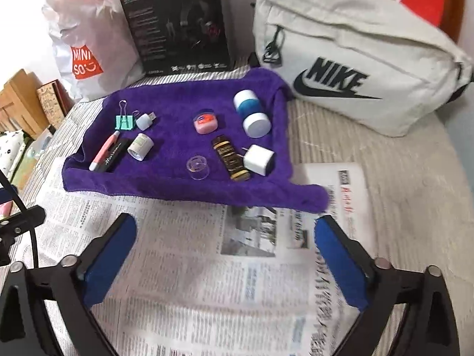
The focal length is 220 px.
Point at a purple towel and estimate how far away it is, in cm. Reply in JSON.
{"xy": [169, 185], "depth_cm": 24.7}
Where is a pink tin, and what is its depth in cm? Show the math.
Pixel: (205, 122)
Edge pixels: (194, 125), (216, 118)
Size in pixels = sqrt((216 - 194)**2 + (125 - 118)**2) = 23 px
Physical size ~ 3.6 cm
Depth = focal length * physical size / size in pixels = 220 * 3.6 / 23 = 34.4 cm
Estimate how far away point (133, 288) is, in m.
0.20
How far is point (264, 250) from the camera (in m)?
0.22
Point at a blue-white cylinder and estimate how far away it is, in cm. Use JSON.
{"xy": [252, 113], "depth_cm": 30.2}
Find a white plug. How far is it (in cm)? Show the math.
Pixel: (259, 160)
Edge pixels: (252, 172), (263, 147)
Size in pixels = sqrt((263 - 252)**2 + (172 - 147)**2) = 27 px
Physical size ~ 3.3 cm
Depth = focal length * physical size / size in pixels = 220 * 3.3 / 27 = 26.9 cm
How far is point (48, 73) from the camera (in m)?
0.61
